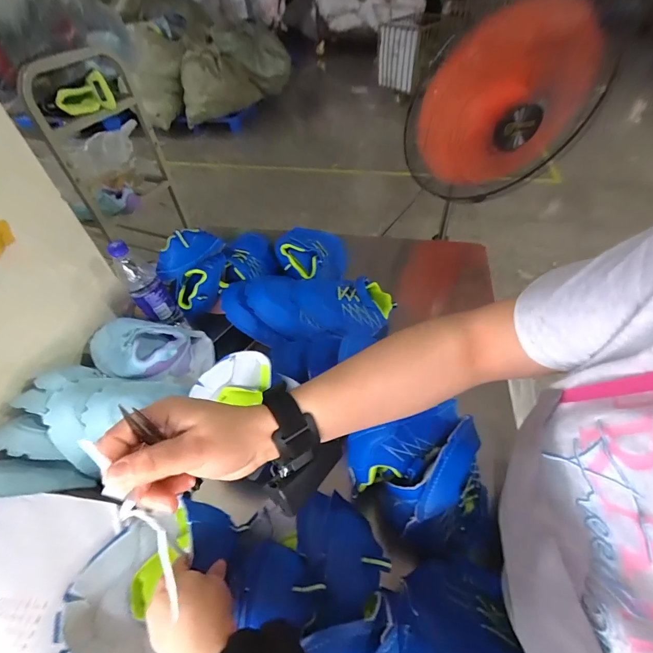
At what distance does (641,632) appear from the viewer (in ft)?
0.499

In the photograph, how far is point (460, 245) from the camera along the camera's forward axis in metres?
0.947

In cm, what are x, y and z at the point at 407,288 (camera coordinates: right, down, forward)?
(25.1, -11.9, 108.1)

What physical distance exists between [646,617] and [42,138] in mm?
1252

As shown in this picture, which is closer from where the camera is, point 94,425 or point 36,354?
point 94,425

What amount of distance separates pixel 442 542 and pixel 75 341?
694 mm

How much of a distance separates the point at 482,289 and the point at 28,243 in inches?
42.54

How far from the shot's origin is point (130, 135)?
1239mm

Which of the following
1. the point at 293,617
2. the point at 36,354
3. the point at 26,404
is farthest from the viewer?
the point at 36,354

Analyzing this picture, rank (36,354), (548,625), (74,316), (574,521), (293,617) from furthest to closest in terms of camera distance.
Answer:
1. (74,316)
2. (36,354)
3. (293,617)
4. (574,521)
5. (548,625)

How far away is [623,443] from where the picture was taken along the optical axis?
0.616 ft

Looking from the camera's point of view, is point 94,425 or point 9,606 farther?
point 94,425

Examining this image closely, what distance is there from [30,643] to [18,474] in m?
0.195

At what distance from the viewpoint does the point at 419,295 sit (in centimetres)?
109.9

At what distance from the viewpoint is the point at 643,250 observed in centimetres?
21.7

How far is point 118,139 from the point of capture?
1.257 m

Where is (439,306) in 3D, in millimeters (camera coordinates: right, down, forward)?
(367, -66, 1127)

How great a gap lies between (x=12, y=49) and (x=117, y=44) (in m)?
0.308

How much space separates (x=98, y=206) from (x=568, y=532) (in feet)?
4.021

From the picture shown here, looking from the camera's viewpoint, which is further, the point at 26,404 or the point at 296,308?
the point at 296,308

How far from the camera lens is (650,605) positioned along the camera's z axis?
160 mm

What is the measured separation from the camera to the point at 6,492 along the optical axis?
0.453m

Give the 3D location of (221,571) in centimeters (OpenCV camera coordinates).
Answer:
(-10.7, 24.9, 35.9)
